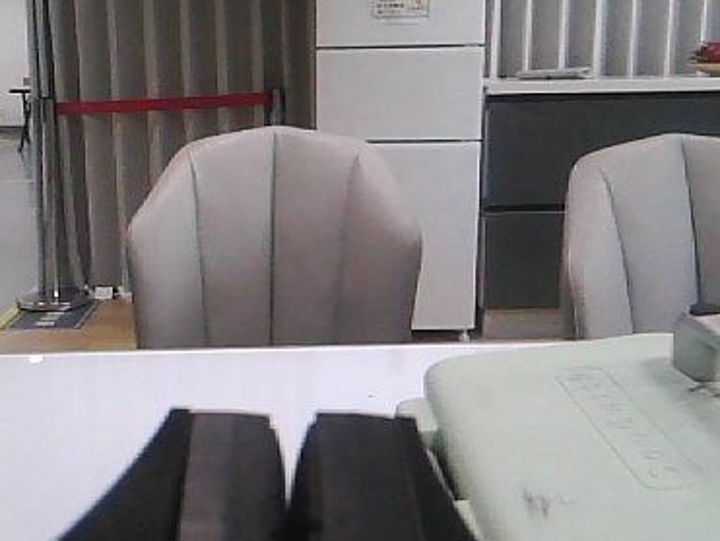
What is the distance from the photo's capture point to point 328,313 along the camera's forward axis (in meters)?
1.629

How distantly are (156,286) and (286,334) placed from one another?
256 mm

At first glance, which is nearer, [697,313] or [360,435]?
[360,435]

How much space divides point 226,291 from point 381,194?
31.6 cm

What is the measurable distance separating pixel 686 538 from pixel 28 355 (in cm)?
70.5

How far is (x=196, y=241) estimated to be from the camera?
1.599 metres

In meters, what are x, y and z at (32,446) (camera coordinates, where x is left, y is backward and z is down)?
(0.247, -0.705, 0.133)

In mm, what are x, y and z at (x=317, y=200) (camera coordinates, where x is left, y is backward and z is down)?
(74, -1632, -120)

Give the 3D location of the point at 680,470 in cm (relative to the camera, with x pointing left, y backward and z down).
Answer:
(-13.5, -41.9, 8.5)

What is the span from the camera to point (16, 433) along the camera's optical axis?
28.71 inches

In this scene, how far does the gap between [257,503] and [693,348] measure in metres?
0.449

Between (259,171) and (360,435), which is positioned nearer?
(360,435)

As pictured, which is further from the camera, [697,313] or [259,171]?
[259,171]

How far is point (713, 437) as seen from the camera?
0.444m

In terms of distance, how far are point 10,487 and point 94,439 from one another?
0.092 m

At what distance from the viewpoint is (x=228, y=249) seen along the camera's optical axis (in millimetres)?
1622

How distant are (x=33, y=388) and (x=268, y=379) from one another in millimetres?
208

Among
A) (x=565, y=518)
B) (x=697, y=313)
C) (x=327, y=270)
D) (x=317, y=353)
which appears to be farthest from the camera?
(x=327, y=270)

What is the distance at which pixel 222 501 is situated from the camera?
0.306 feet

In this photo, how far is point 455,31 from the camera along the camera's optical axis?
10.714ft

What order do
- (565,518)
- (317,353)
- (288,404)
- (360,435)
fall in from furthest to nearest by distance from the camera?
(317,353)
(288,404)
(565,518)
(360,435)

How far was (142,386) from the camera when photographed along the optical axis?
32.93 inches

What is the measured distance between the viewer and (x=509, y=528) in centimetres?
39.0
